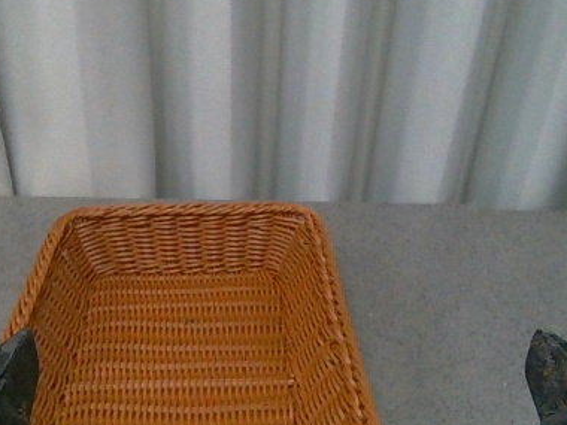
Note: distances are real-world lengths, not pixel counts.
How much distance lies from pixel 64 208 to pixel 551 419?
0.647 meters

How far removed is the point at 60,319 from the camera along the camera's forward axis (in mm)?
456

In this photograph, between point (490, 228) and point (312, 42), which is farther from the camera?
point (490, 228)

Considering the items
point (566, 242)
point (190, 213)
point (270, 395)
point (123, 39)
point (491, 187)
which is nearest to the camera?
point (270, 395)

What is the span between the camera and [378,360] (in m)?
0.492

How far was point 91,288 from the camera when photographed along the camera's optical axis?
52.4 cm

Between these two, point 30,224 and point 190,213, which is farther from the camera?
point 30,224

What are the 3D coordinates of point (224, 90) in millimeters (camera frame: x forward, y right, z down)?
(645, -65, -133)

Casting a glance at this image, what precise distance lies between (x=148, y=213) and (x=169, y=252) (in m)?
0.042

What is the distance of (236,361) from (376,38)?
1.288 ft

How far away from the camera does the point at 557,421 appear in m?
0.096

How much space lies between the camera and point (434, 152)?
0.705 m

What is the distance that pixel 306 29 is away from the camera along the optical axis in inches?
24.98

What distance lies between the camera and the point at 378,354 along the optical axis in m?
0.499

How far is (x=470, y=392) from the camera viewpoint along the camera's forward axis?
0.470 meters

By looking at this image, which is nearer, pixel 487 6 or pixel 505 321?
pixel 505 321

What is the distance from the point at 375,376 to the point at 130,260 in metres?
0.241

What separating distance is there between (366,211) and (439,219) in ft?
0.272

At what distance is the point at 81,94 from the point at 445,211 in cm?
43.7

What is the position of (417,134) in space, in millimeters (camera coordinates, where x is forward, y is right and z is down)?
(701, 152, -89)

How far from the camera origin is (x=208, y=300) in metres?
0.521

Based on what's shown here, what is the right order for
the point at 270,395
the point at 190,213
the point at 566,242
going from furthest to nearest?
the point at 566,242 → the point at 190,213 → the point at 270,395

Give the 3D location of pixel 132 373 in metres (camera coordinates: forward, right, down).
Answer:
(0.440, -0.115, 0.122)
